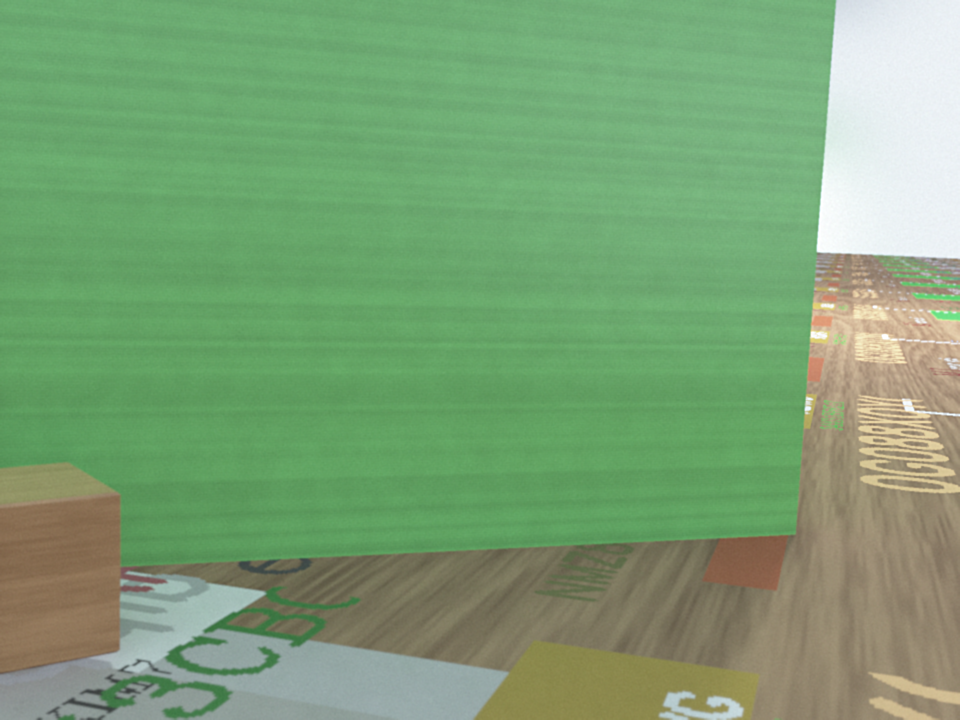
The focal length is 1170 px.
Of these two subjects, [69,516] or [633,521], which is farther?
[633,521]

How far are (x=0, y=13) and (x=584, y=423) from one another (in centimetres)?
15.6

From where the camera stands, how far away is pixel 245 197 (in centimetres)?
25.3

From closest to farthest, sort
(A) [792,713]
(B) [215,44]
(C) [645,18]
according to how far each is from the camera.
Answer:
1. (A) [792,713]
2. (B) [215,44]
3. (C) [645,18]

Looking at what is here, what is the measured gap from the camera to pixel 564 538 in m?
0.286

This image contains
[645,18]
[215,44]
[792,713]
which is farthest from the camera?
[645,18]

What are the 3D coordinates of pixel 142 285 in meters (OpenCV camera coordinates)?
(-0.072, -0.016, 0.249)

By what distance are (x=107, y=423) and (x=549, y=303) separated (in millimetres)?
103

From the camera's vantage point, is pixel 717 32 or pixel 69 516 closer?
pixel 69 516

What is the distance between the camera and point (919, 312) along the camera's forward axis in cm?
120.8

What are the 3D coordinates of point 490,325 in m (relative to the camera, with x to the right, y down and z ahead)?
(0.002, -0.008, 0.274)

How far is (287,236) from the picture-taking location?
0.843 ft

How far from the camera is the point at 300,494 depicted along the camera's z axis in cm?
26.5

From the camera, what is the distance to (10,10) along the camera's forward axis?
235 mm

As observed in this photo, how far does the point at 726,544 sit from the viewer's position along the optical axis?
0.964 ft

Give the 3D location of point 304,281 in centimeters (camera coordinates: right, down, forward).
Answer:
(-3.9, -1.7, 25.9)

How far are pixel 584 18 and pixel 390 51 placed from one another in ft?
0.154

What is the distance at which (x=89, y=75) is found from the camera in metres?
0.241

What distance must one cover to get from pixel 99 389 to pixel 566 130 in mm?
120

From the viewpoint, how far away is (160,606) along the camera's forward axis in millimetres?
231

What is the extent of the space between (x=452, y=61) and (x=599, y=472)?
104mm

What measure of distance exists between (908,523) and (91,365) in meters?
0.218

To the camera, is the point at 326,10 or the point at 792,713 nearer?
the point at 792,713
